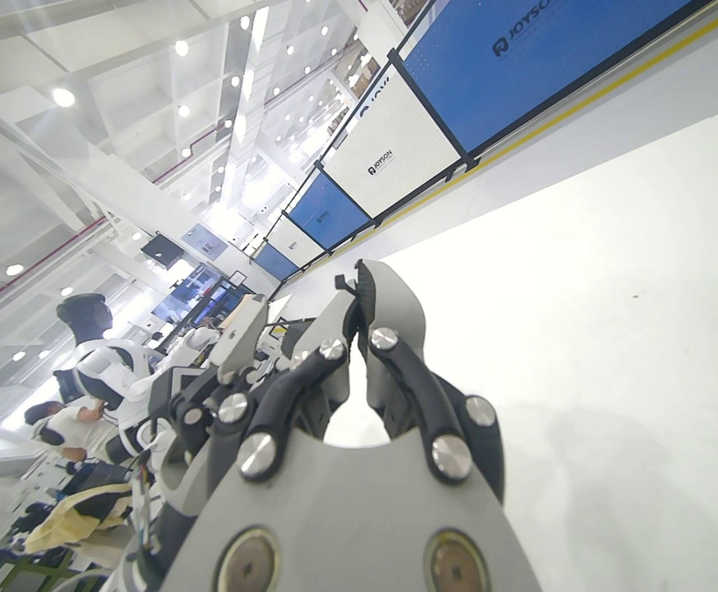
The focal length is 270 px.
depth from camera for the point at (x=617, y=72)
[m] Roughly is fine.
about 1.5 meters
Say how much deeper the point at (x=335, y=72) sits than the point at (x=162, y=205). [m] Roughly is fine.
about 1.2 meters
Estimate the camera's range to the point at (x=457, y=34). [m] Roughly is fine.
about 1.7 meters
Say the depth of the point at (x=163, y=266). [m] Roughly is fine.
about 4.9 meters
